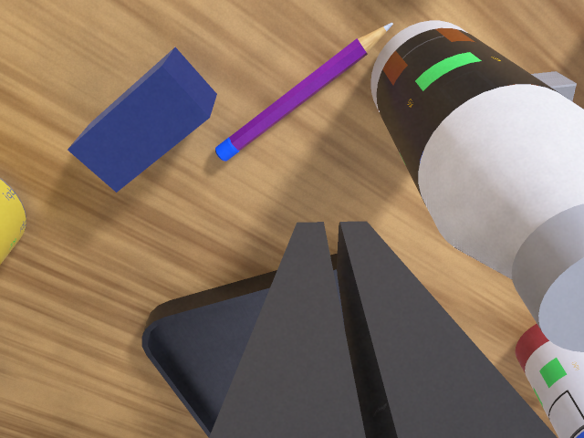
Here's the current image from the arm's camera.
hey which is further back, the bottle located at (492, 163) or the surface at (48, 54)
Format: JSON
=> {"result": "surface at (48, 54)"}
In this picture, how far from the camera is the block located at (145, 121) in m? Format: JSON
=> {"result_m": 0.191}
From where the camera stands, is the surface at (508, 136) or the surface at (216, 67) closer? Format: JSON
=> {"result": "surface at (508, 136)"}
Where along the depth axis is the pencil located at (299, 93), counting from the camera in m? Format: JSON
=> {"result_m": 0.208}
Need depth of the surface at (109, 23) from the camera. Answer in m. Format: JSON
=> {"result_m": 0.197}
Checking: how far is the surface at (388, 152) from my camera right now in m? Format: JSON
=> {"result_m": 0.233}
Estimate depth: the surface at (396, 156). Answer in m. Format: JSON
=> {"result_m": 0.234}
